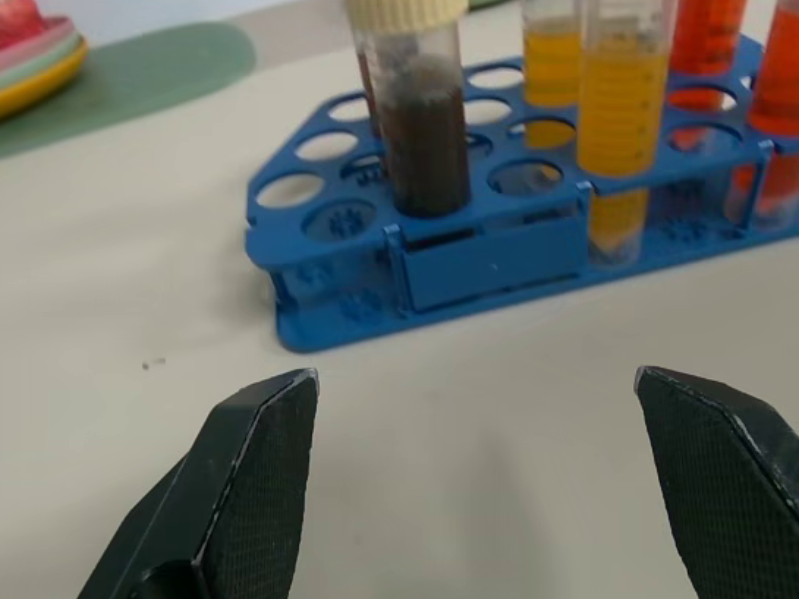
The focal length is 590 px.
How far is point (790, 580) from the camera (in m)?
0.062
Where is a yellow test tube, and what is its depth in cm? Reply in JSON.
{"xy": [626, 18], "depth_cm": 17.9}
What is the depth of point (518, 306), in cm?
23.9
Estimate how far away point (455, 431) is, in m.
0.197
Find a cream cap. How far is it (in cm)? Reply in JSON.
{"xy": [383, 8], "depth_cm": 16.4}
